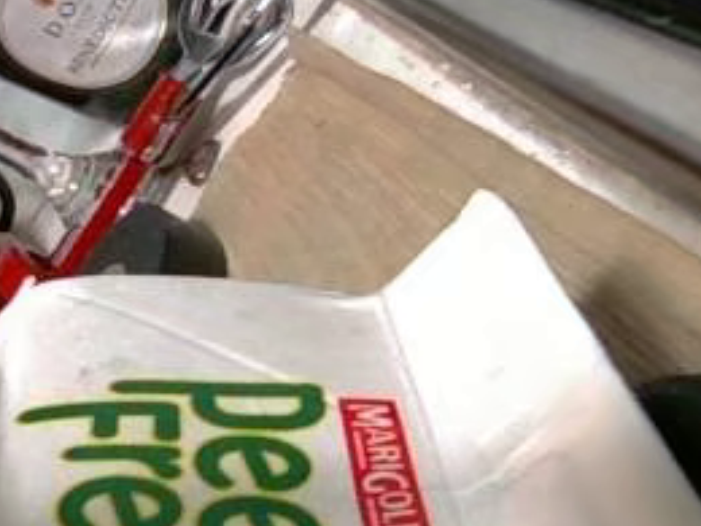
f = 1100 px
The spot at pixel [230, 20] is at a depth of 0.307 meters.
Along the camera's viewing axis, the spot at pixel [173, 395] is 0.092 meters out.
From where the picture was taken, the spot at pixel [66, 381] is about 0.091 meters away.
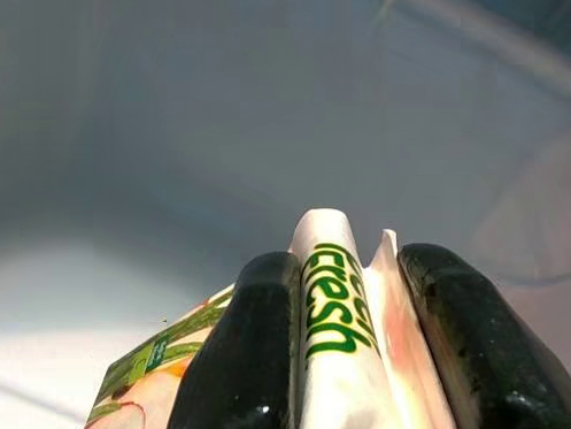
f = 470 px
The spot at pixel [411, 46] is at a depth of 0.241 meters.
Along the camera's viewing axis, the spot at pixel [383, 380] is 0.068 meters out.
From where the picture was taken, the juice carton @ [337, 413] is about 0.060 meters away.
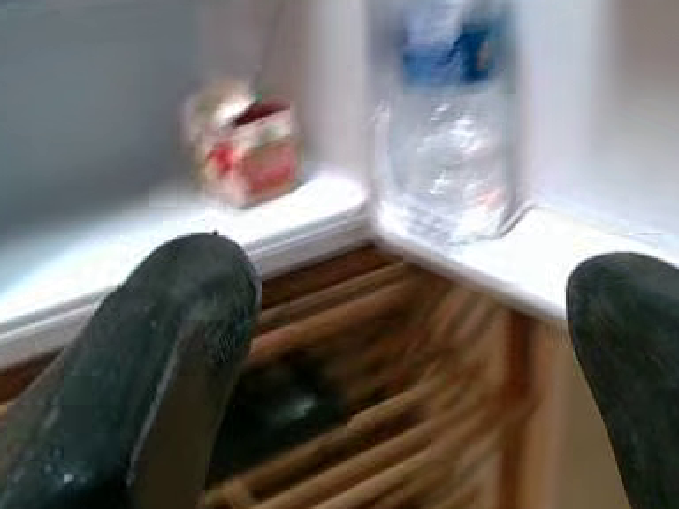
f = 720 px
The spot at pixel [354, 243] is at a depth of 0.610 meters.
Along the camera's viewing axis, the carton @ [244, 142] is 0.601 meters out.
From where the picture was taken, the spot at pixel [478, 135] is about 0.452 meters away.
